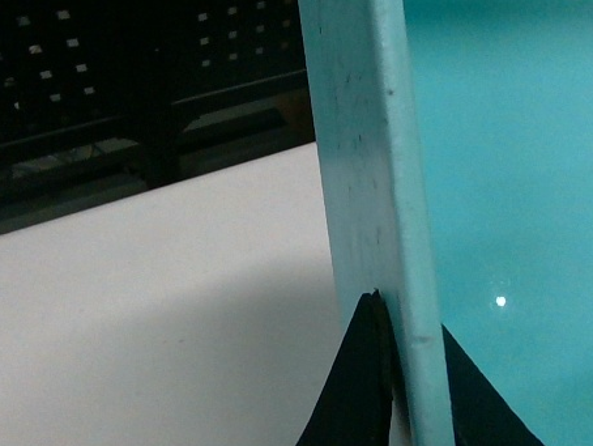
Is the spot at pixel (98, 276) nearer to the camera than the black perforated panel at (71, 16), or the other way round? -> That would be the spot at pixel (98, 276).
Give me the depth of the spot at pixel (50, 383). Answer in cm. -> I'd say 30.7cm.
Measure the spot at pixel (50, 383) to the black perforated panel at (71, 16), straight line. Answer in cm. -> About 39.0cm.
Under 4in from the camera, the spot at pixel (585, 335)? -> no
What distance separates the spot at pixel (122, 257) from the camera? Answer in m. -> The depth is 0.380m.
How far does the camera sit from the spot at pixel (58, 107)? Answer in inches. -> 23.6in or so.
